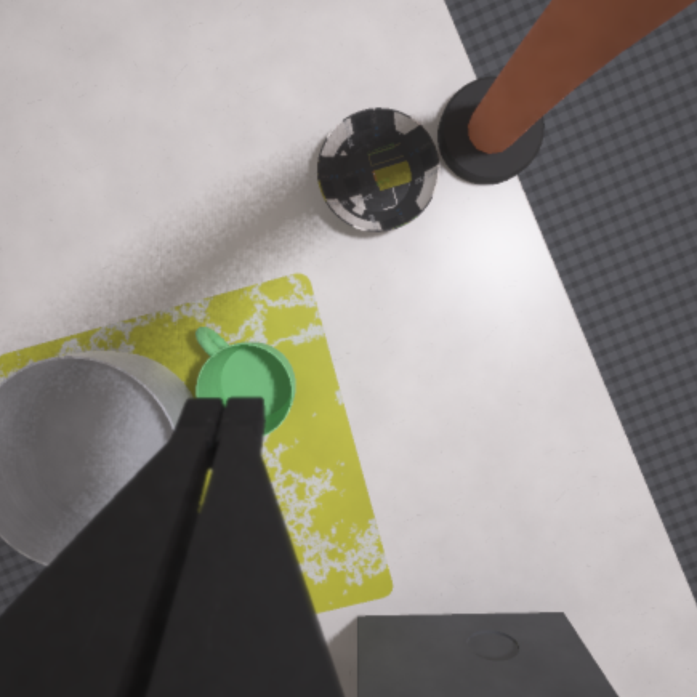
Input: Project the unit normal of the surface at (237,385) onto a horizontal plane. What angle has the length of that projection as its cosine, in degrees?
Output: roughly 90 degrees
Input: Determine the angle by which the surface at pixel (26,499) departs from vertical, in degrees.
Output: roughly 4 degrees
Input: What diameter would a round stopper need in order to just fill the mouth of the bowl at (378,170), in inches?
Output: roughly 4 inches
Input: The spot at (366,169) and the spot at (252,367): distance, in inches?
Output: roughly 8 inches
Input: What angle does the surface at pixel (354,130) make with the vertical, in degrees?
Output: roughly 34 degrees
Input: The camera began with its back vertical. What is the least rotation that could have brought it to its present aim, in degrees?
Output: roughly 85 degrees
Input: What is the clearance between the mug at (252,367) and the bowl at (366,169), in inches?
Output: roughly 5 inches
